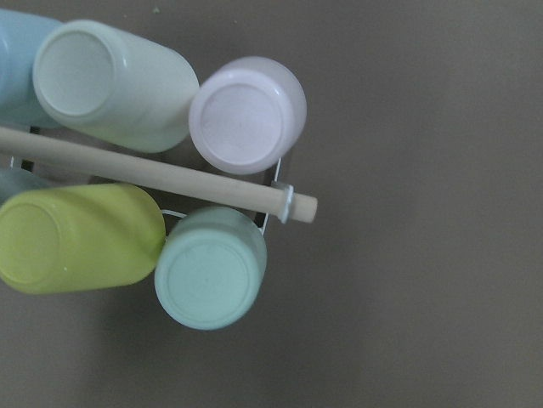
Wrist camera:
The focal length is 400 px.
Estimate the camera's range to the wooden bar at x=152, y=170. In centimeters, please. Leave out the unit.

21.2

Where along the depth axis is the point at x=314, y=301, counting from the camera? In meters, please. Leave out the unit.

0.386

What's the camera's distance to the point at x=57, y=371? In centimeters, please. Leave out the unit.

37.2

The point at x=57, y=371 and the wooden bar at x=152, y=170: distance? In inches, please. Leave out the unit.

10.9

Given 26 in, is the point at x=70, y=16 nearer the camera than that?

Yes.

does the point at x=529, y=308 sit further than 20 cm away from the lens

Yes.

